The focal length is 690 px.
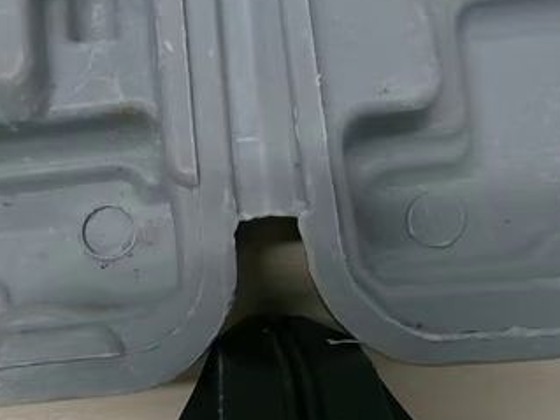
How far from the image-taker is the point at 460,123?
0.099 m

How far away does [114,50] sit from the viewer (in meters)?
0.093

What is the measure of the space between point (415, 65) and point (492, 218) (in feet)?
0.083

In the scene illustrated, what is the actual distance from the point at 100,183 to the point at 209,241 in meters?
0.024

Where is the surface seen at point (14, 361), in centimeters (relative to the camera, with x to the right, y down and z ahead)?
(-3.4, 1.9, 8.4)

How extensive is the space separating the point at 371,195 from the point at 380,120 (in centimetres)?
1.2

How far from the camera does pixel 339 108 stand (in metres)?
0.087

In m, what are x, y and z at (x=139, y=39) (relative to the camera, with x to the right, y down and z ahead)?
(-0.019, -0.023, 0.093)

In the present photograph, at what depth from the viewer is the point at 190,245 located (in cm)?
8.3

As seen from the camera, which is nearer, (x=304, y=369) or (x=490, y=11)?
(x=304, y=369)

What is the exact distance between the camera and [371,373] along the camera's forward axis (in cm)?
7.6

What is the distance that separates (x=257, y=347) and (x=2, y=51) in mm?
49

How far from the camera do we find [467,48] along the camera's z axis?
103 millimetres

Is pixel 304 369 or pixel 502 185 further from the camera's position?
pixel 502 185

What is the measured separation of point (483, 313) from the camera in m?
0.088

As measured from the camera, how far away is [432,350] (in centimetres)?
8.1

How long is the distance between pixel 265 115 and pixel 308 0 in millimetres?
16

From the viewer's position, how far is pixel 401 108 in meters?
0.088

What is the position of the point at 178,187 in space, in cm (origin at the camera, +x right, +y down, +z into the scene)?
(-1.3, -0.3, 8.5)

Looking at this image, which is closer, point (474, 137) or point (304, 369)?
point (304, 369)
